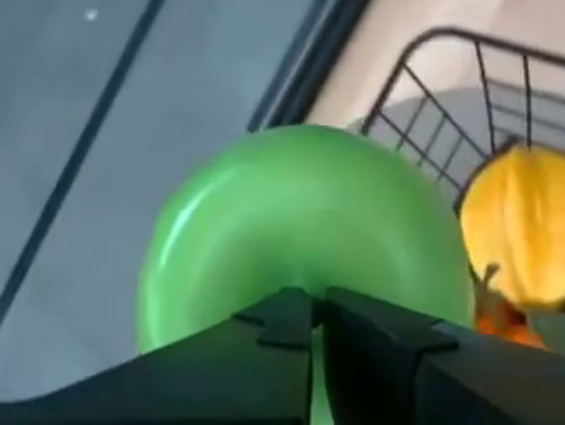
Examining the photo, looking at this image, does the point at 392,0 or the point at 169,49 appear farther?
the point at 169,49

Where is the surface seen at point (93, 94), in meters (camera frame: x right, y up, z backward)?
(-0.582, 0.360, -1.718)

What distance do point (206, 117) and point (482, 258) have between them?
123.2 cm

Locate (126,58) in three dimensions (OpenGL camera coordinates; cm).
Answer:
(-47.4, 46.5, -169.8)

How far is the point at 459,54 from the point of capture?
0.420 m

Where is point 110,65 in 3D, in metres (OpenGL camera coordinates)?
(-0.527, 0.449, -1.713)

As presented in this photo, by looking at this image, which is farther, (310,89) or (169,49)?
(169,49)

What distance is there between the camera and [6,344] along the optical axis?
1.632 metres

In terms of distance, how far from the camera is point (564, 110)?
1.243 feet

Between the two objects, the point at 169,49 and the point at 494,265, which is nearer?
the point at 494,265

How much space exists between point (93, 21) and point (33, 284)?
85.0 cm

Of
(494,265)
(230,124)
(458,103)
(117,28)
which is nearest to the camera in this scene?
(494,265)

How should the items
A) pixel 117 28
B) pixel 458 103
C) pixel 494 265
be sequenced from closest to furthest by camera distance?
pixel 494 265 → pixel 458 103 → pixel 117 28

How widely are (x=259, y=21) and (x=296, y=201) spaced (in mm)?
1472

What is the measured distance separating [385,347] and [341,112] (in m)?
0.395

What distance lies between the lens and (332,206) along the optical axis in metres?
0.107

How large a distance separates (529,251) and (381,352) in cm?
27.1

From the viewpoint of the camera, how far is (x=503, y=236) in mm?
331

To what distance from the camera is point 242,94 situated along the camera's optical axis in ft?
4.794

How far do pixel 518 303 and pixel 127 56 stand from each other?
1.591 meters

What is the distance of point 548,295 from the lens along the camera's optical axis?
303 mm

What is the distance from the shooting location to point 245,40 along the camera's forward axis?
4.909ft

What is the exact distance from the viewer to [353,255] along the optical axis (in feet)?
0.352
